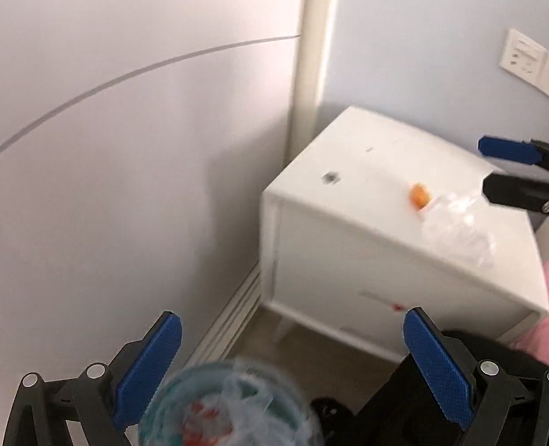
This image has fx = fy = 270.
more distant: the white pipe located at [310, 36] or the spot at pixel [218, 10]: The white pipe located at [310, 36].
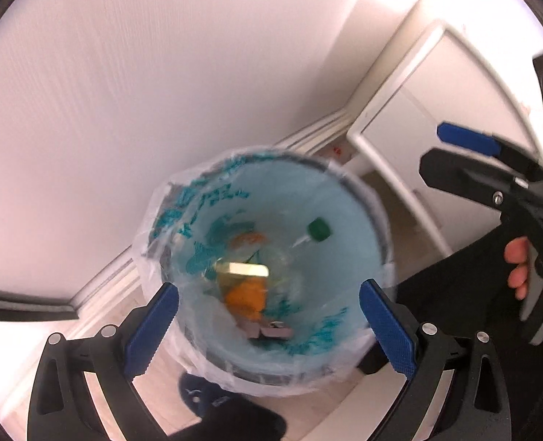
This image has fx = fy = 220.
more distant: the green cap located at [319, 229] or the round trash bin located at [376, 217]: The green cap.
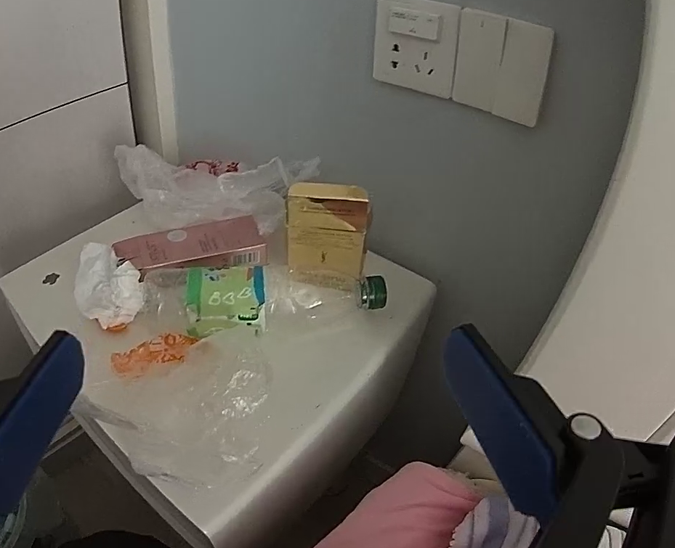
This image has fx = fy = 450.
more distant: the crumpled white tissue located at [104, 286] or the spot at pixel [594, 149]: The crumpled white tissue located at [104, 286].
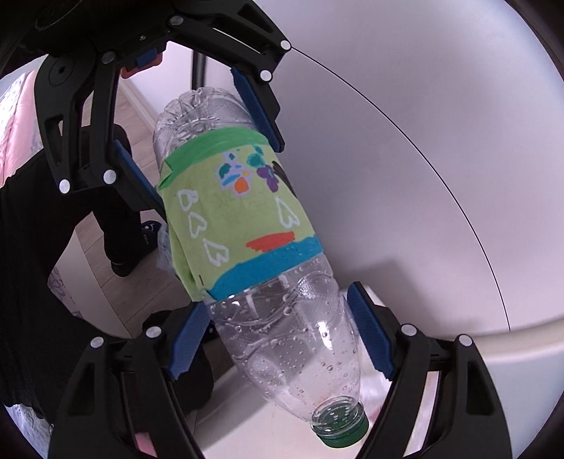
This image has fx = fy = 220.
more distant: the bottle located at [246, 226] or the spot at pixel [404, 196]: The spot at pixel [404, 196].
